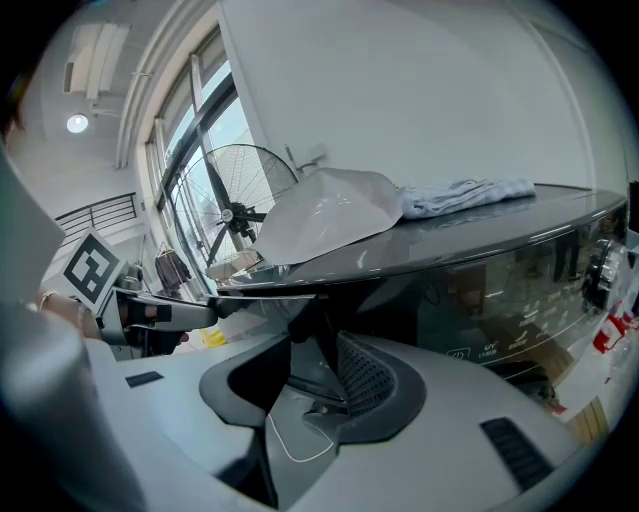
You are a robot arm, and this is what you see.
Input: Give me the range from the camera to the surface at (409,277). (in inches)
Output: 3.1 inches.
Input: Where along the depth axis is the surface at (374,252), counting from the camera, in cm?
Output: 11.6 centimeters.
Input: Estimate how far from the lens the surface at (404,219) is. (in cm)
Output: 17.9 centimeters.
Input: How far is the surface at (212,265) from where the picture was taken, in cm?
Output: 98.5 centimeters.
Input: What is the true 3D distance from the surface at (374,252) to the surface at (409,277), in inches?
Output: 1.6 inches.
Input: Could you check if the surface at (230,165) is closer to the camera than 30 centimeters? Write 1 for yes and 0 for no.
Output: 0
